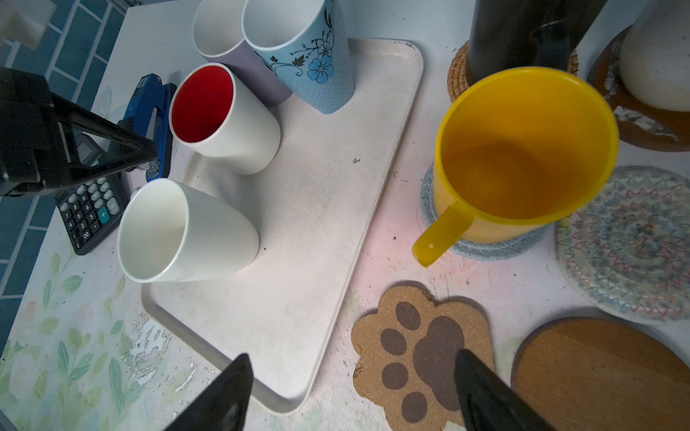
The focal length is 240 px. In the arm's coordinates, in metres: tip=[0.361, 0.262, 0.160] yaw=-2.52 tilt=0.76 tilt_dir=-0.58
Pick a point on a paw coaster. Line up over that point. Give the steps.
Paw coaster: pixel (421, 347)
Going straight down, the gripper lands at: (397, 319)
Error right in the picture ≈ 0.019 m
Error up in the picture ≈ -0.021 m
Picture right, in the arm's axes = (cos(yaw), sin(yaw)) = (cos(-2.52), sin(-2.52)) = (-0.813, -0.582)
Picture up, in the arm's axes = (-sin(yaw), cos(yaw)) = (0.582, -0.813)
Move = error right * picture right + error up * picture up = 0.019 * (-0.813, -0.582) + (-0.021) * (0.582, -0.813) = (-0.028, 0.006) m
New position = tip + move = (0.361, 0.262) + (-0.028, 0.006) = (0.333, 0.268) m
Distance to move = sqrt((-0.028)^2 + 0.006^2) = 0.029 m
Lined up already (within 0.02 m)? 0.029 >= 0.02, so no
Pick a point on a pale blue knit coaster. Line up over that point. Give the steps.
Pale blue knit coaster: pixel (485, 250)
Going straight down, the gripper lands at: (397, 319)
Error right in the picture ≈ 0.078 m
Error up in the picture ≈ 0.056 m
Picture right, in the arm's axes = (cos(yaw), sin(yaw)) = (cos(-2.52), sin(-2.52)) = (-0.813, -0.582)
Picture up, in the arm's axes = (-sin(yaw), cos(yaw)) = (0.582, -0.813)
Move = error right * picture right + error up * picture up = 0.078 * (-0.813, -0.582) + 0.056 * (0.582, -0.813) = (-0.031, -0.091) m
New position = tip + move = (0.361, 0.262) + (-0.031, -0.091) = (0.330, 0.171) m
Distance to move = sqrt((-0.031)^2 + (-0.091)^2) = 0.096 m
Lined up already (within 0.02 m)? 0.096 >= 0.02, so no
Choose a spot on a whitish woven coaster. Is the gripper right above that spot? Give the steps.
Whitish woven coaster: pixel (627, 242)
Going straight down, the gripper lands at: (397, 319)
Error right in the picture ≈ 0.174 m
Error up in the picture ≈ 0.056 m
Picture right, in the arm's axes = (cos(yaw), sin(yaw)) = (cos(-2.52), sin(-2.52)) = (-0.813, -0.582)
Picture up, in the arm's axes = (-sin(yaw), cos(yaw)) = (0.582, -0.813)
Move = error right * picture right + error up * picture up = 0.174 * (-0.813, -0.582) + 0.056 * (0.582, -0.813) = (-0.109, -0.147) m
New position = tip + move = (0.361, 0.262) + (-0.109, -0.147) = (0.252, 0.115) m
Distance to move = sqrt((-0.109)^2 + (-0.147)^2) = 0.183 m
Lined up (within 0.02 m)? 0.183 >= 0.02, so no
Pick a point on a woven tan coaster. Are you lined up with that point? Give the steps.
Woven tan coaster: pixel (457, 74)
Going straight down, the gripper lands at: (397, 319)
Error right in the picture ≈ 0.071 m
Error up in the picture ≈ 0.223 m
Picture right, in the arm's axes = (cos(yaw), sin(yaw)) = (cos(-2.52), sin(-2.52)) = (-0.813, -0.582)
Picture up, in the arm's axes = (-sin(yaw), cos(yaw)) = (0.582, -0.813)
Move = error right * picture right + error up * picture up = 0.071 * (-0.813, -0.582) + 0.223 * (0.582, -0.813) = (0.072, -0.223) m
New position = tip + move = (0.361, 0.262) + (0.072, -0.223) = (0.433, 0.039) m
Distance to move = sqrt(0.072^2 + (-0.223)^2) = 0.234 m
Lined up (within 0.02 m)? 0.234 >= 0.02, so no
